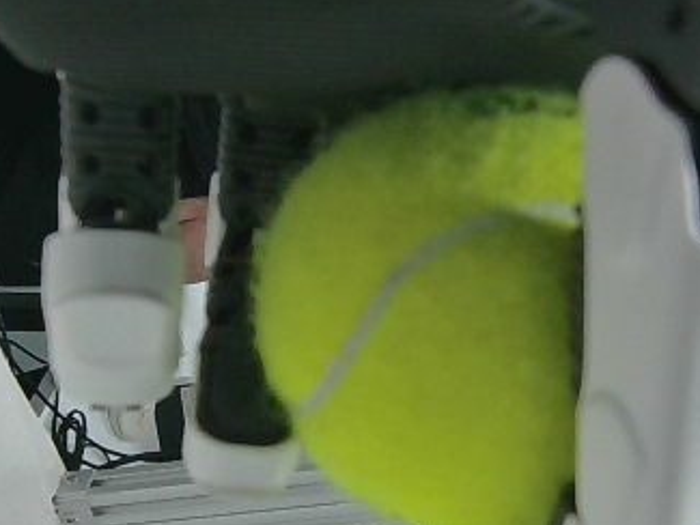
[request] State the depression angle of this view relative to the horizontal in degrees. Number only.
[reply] 10
